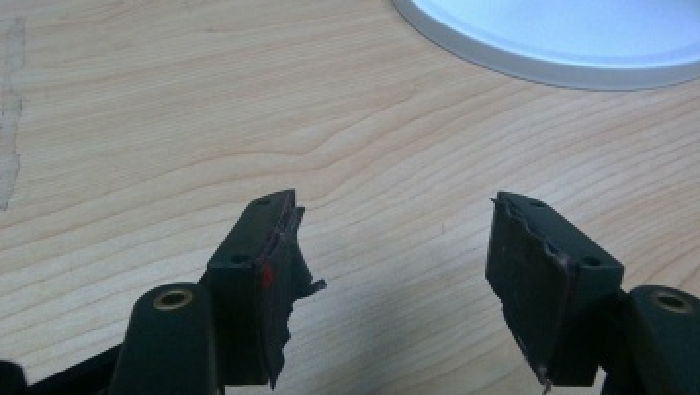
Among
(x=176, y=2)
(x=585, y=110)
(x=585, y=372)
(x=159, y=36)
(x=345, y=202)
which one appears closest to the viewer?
(x=585, y=372)

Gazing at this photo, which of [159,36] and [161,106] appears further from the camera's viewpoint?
[159,36]

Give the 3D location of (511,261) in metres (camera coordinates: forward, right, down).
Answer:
(0.093, 0.036, 0.014)

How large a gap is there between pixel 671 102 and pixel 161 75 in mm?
250

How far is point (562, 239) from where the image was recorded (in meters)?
0.079

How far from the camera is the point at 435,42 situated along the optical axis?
0.229 m

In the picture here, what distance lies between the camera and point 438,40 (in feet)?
0.743

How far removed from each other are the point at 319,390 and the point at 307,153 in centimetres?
9.8

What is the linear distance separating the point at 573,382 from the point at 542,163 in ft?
0.389

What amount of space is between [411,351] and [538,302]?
0.205 feet

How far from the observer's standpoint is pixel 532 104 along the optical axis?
200 millimetres

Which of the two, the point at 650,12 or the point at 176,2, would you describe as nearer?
the point at 650,12

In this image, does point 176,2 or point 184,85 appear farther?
point 176,2

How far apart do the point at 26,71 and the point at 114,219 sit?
12.4cm

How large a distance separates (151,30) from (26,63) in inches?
2.62

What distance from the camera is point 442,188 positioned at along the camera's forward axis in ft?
0.563

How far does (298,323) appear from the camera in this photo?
0.460ft

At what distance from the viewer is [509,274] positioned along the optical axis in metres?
0.093

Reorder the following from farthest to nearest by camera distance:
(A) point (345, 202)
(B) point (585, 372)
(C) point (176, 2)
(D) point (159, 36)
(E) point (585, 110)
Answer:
(C) point (176, 2), (D) point (159, 36), (E) point (585, 110), (A) point (345, 202), (B) point (585, 372)

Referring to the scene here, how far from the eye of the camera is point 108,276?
153 millimetres

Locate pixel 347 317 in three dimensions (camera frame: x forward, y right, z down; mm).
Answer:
(141, -1, 40)

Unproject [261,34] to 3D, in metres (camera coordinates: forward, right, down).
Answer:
(0.240, -0.050, -0.091)

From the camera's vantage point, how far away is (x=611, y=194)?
16.7cm
